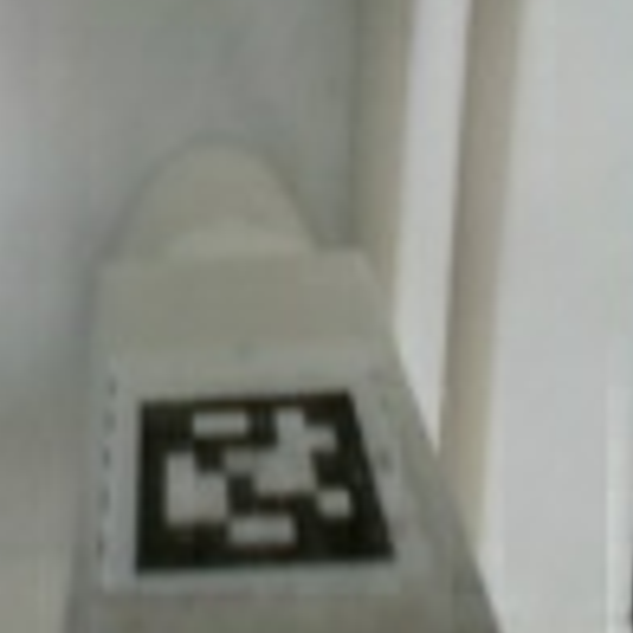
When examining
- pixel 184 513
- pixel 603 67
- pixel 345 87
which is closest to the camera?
pixel 184 513

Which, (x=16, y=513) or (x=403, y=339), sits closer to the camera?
(x=403, y=339)

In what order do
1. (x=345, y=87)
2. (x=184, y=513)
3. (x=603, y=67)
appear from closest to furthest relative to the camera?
(x=184, y=513), (x=603, y=67), (x=345, y=87)

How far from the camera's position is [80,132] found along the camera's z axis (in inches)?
5.46

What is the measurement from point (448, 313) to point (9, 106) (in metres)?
0.06

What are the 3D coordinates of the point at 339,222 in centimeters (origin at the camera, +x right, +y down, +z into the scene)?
(0.3, -0.8, 14.7)

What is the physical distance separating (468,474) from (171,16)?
5.2 cm

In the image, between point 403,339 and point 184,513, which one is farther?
point 403,339

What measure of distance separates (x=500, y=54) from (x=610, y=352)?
25mm

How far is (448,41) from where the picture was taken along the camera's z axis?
0.387 ft

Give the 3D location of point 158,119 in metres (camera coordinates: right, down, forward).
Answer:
(-0.022, -0.015, 0.140)

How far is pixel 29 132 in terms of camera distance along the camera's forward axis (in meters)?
0.14

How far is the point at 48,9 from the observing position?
0.14 metres

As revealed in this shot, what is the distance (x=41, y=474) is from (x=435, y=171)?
0.06 m

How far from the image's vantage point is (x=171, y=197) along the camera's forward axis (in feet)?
0.46

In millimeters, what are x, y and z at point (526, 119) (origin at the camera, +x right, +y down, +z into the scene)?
(24, -13, 121)

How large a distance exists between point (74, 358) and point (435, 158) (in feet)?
0.18

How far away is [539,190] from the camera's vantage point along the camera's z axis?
0.12 metres

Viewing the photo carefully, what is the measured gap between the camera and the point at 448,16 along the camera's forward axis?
0.12m

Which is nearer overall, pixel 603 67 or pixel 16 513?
pixel 603 67

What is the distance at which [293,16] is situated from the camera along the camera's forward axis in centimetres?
14.1

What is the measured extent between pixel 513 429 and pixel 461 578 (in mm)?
52

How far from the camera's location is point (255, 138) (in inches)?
5.63
